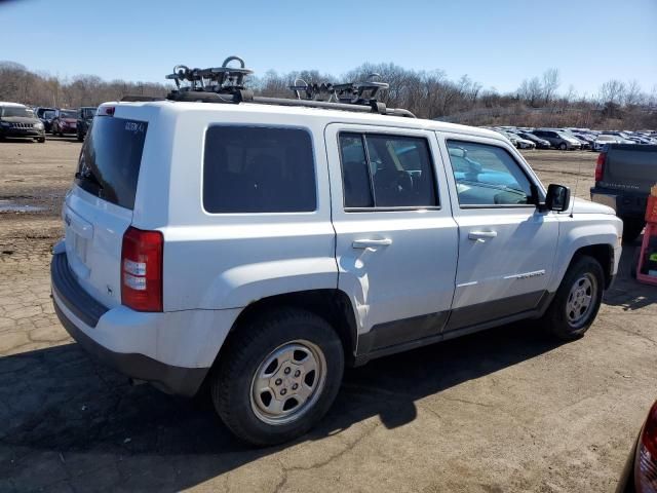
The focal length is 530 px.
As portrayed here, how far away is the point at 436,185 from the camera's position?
3766 mm

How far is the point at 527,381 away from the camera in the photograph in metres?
4.23

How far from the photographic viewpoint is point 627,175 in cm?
882

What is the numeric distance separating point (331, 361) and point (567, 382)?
6.98ft

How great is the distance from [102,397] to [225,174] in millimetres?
1885

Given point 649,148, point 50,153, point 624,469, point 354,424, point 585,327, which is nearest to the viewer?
point 624,469

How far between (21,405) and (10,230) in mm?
5480

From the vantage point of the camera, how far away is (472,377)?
4.26 metres

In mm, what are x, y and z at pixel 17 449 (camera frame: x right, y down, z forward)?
(-1770, 1156, 3049)

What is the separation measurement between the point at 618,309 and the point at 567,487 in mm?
3759

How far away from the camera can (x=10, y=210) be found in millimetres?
9594

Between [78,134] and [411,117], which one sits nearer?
[411,117]

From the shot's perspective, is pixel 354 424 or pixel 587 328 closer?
pixel 354 424

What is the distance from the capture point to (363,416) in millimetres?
3605

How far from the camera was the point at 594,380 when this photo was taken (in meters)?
4.30

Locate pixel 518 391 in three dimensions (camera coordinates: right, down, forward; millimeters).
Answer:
(1441, 1099, 4047)

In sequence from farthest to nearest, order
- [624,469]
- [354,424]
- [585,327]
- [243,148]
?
[585,327] → [354,424] → [243,148] → [624,469]

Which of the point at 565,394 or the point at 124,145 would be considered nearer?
the point at 124,145

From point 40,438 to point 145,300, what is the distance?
50.2 inches

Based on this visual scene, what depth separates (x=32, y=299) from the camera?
5.28m

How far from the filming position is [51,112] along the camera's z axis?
3625 cm

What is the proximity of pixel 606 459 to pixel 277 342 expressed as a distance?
6.99ft

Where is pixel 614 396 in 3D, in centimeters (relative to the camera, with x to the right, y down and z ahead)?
(216, 114, 405)
